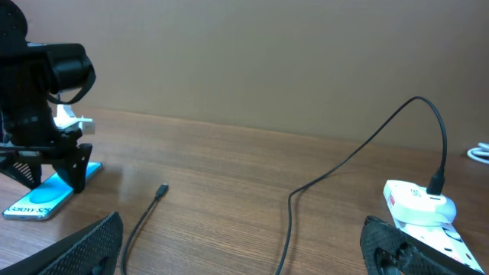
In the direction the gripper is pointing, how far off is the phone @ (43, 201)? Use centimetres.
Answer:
Roughly 22.1 cm ahead of the tips.
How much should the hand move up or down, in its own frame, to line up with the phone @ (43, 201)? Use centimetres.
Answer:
The TCP, moving up or down in the end effector's frame to center on the phone @ (43, 201), needs to go 17.0 cm down.
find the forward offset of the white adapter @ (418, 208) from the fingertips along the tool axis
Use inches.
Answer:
The white adapter @ (418, 208): 6.7 in.
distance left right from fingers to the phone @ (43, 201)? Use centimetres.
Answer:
Approximately 30.0 cm left.
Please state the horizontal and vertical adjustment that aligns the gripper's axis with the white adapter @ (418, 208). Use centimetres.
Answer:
Move the gripper 21.8 cm right and 13.7 cm down.
